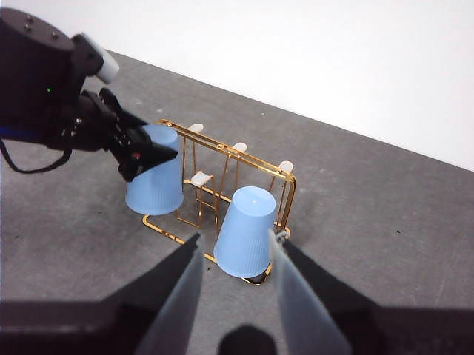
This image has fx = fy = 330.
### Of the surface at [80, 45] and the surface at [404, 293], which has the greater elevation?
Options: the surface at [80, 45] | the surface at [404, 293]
the surface at [80, 45]

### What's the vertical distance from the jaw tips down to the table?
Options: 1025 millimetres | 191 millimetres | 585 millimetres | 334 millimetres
334 millimetres

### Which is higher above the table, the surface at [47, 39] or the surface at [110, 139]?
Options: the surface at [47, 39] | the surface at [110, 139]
the surface at [47, 39]

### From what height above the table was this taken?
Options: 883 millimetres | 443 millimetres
443 millimetres

